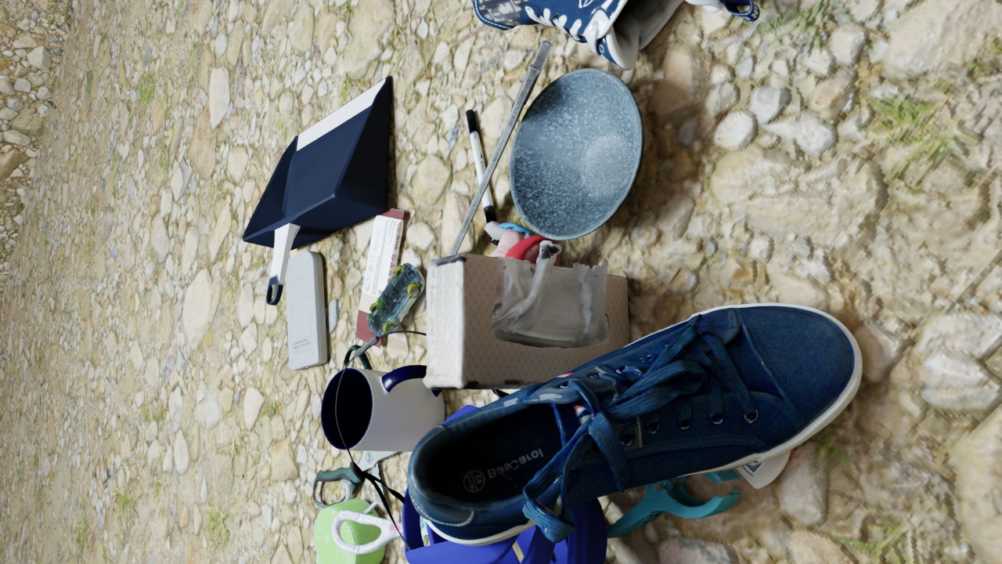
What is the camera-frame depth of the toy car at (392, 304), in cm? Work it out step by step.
Opposite edges: (418, 268), (373, 335)
Real size across the line of sight ≈ 8.7 cm
Size in pixels = √((418 - 373)² + (335 - 268)²) = 81 px
Focal length ≈ 720 px
Distance = focal length · real size / size in pixels = 720 · 8.7 / 81 = 77.3 cm
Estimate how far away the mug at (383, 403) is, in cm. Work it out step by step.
Opposite edges: (321, 408), (445, 408)
Real size across the line of sight ≈ 12.3 cm
Size in pixels = 445 - 321 = 124 px
Distance = focal length · real size / size in pixels = 720 · 12.3 / 124 = 71.4 cm
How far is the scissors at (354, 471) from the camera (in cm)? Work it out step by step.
Opposite edges: (359, 345), (342, 502)
Real size across the line of sight ≈ 18.5 cm
Size in pixels = √((359 - 342)² + (502 - 345)²) = 158 px
Distance = focal length · real size / size in pixels = 720 · 18.5 / 158 = 84.3 cm
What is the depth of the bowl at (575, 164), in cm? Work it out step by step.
Opposite edges: (575, 70), (575, 238)
Real size across the line of sight ≈ 13.7 cm
Size in pixels = 238 - 70 = 168 px
Distance = focal length · real size / size in pixels = 720 · 13.7 / 168 = 58.7 cm
